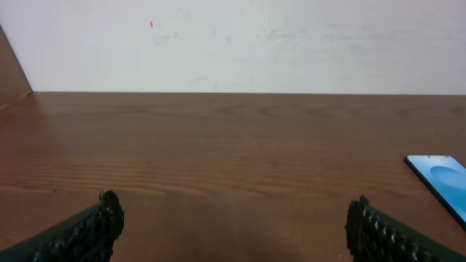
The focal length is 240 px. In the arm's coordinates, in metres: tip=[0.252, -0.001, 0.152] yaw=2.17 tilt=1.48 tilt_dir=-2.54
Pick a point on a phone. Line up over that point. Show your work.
Phone: at (439, 170)
Where the gripper would land: below the picture
Error right in the picture ≈ 0.305 m
Error up in the picture ≈ 0.206 m
Picture right, in the arm's axes = (cos(yaw), sin(yaw)) = (cos(2.17), sin(2.17)) = (-0.564, 0.826)
Picture up, in the arm's axes = (-sin(yaw), cos(yaw)) = (-0.826, -0.564)
Move = error right * picture right + error up * picture up = 0.305 * (-0.564, 0.826) + 0.206 * (-0.826, -0.564) = (-0.342, 0.136) m
New position = tip + move = (0.252, -0.001) + (-0.342, 0.136) = (-0.090, 0.135) m
Distance to move = sqrt((-0.342)^2 + 0.136^2) = 0.368 m
Lined up to begin with (within 0.02 m)? 0.368 >= 0.02, so no
